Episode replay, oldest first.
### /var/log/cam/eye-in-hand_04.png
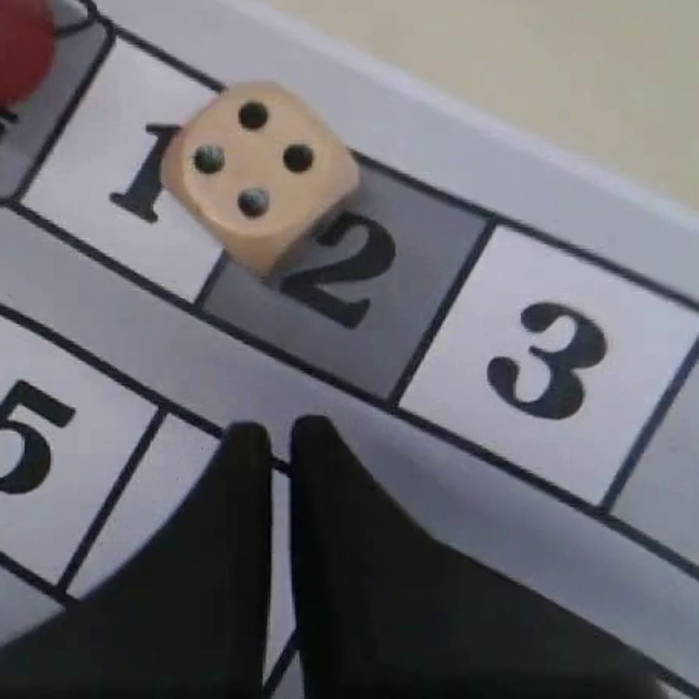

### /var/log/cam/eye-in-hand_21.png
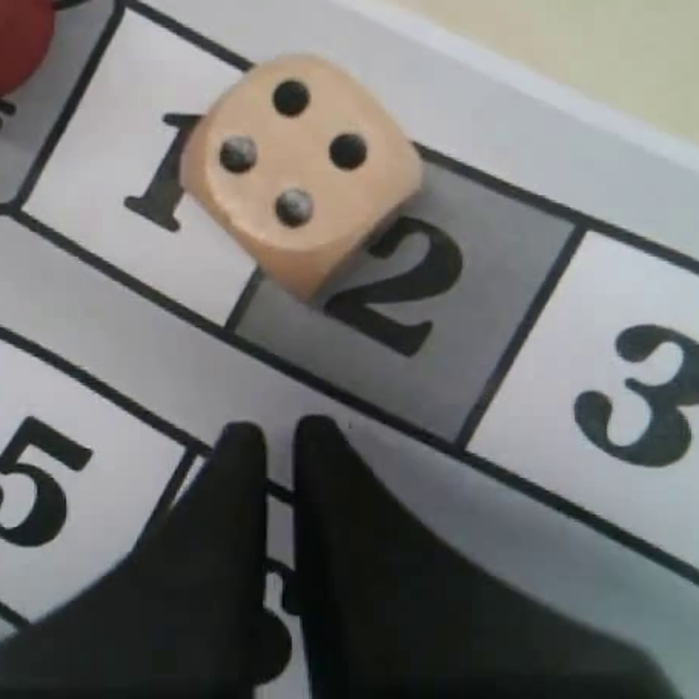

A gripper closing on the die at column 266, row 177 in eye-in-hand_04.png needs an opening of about 2.9 centimetres.
